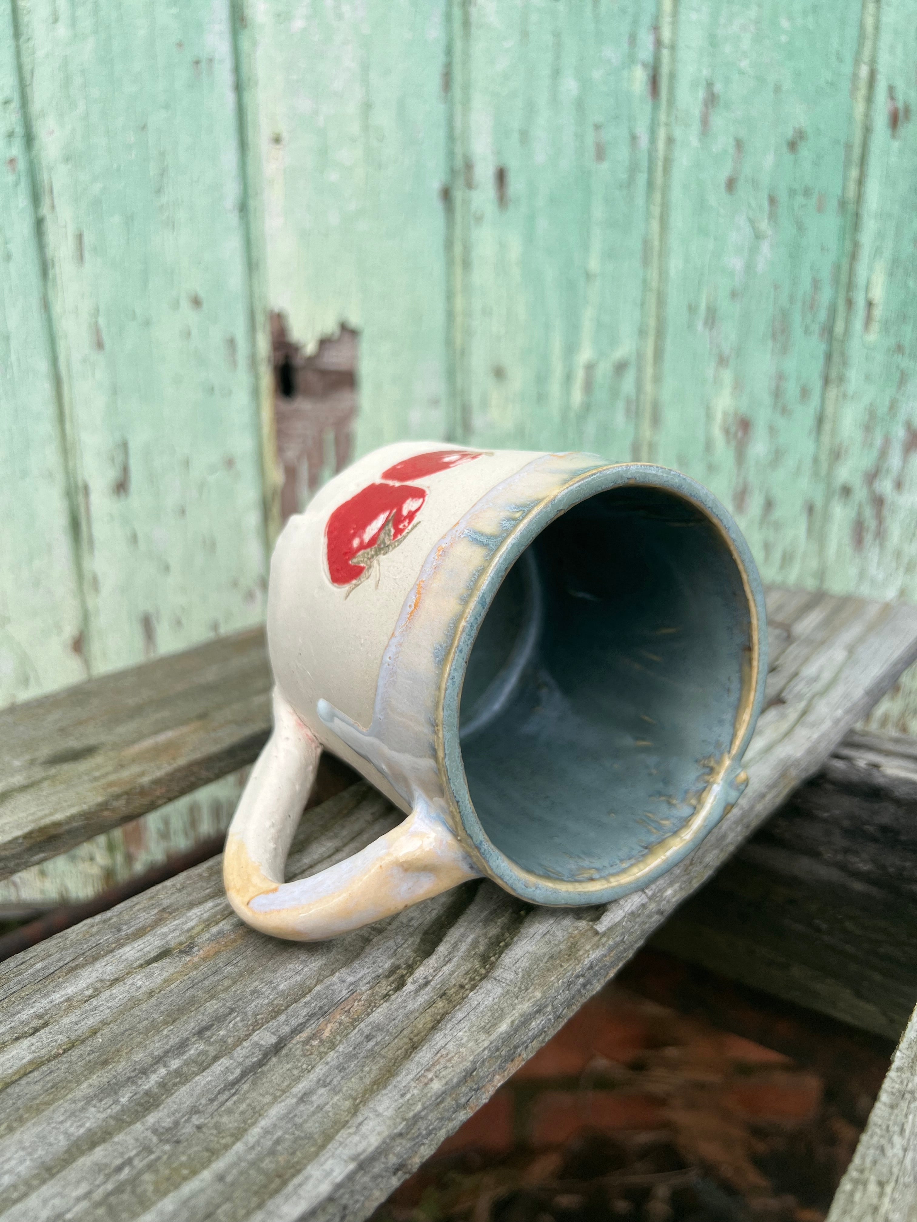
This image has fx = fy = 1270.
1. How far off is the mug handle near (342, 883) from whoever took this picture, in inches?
9in
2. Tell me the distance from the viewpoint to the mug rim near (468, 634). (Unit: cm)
23cm
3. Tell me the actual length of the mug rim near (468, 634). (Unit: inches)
3in
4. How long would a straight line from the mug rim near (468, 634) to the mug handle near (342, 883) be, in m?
0.05m
